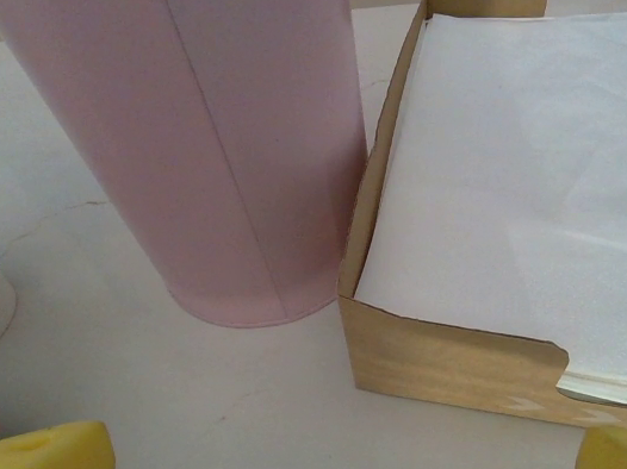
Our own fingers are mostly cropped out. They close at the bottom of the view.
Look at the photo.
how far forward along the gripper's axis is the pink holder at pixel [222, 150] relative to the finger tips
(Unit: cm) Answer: 6.4 cm.
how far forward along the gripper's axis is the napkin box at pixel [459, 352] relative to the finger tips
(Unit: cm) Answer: 3.6 cm.
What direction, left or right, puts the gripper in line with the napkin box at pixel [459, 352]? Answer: Right.
